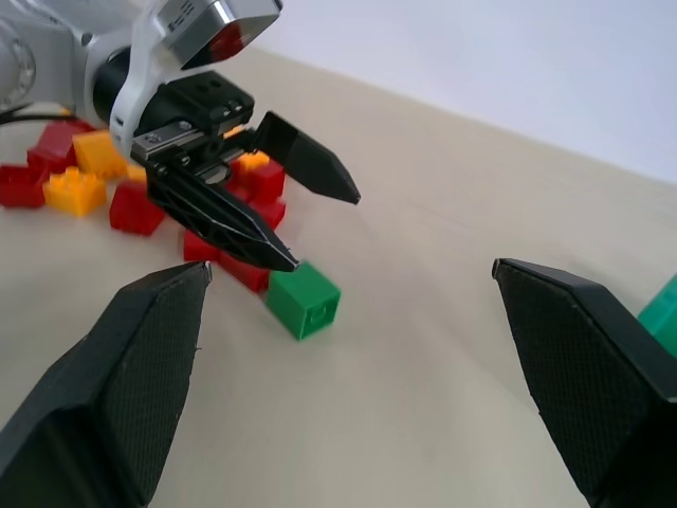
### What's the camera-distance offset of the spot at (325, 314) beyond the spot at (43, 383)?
Approx. 214 mm.

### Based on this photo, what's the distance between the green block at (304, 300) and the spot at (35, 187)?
Approx. 218 mm.

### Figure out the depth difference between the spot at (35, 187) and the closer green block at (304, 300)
Approx. 42 mm.

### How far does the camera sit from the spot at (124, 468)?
Approx. 61 mm.

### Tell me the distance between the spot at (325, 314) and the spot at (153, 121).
Approx. 150 mm.

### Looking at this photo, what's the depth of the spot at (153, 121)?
Approx. 211 mm.

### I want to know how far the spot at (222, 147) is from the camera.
Approx. 237 mm.

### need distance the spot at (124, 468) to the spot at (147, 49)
Approx. 193 mm.

